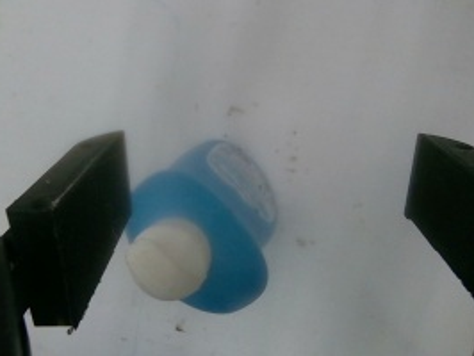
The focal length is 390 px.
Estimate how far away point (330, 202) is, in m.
0.33
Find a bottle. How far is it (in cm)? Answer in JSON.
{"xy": [200, 228], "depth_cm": 16.9}
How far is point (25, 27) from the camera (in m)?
0.36
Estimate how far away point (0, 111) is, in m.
0.37
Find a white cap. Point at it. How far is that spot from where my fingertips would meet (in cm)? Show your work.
Where the fingertips would meet: pixel (263, 168), depth ≈ 11.4 cm
White cap: pixel (168, 257), depth ≈ 15.0 cm
Ahead = object depth − fingertip depth = 15.0 − 11.4 = 3.6 cm
Right of the fingertips ≈ -3.4 cm
Down from the fingertips ≈ 3.7 cm
Total distance = √(ahead² + right² + down²) = √(3.6² + (-3.4)² + 3.7²) = 6.2 cm
